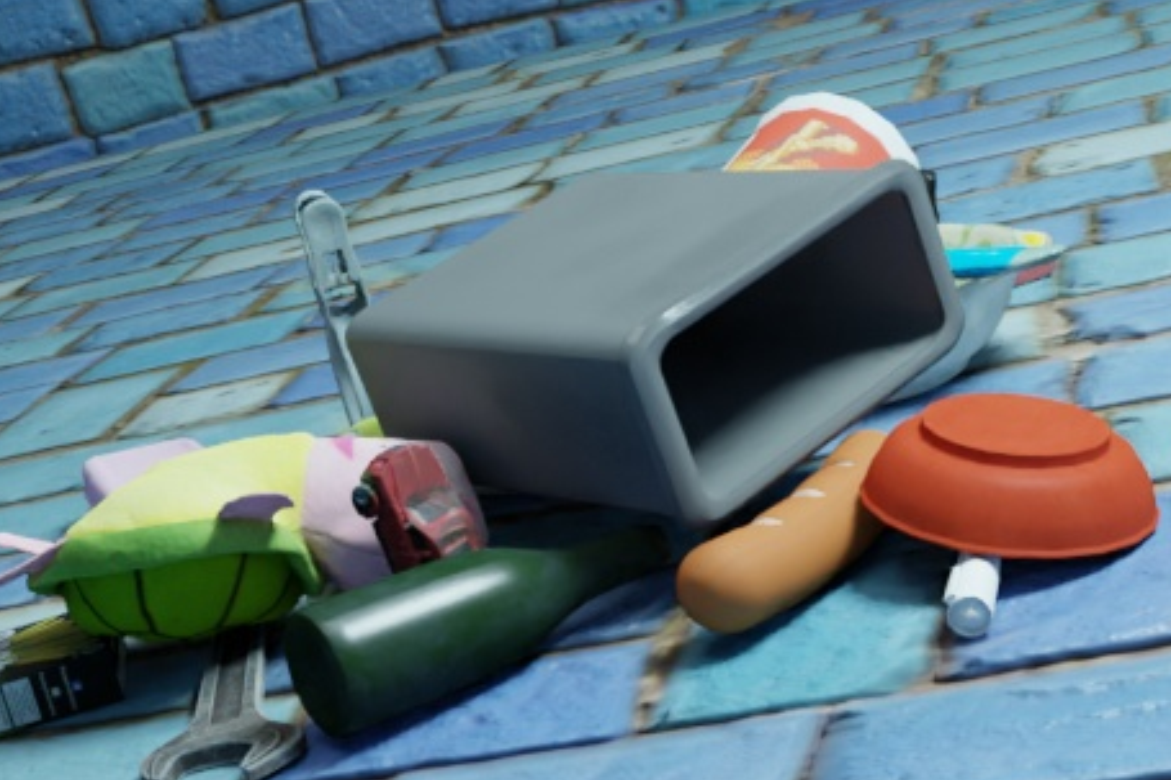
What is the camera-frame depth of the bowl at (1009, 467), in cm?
96.7
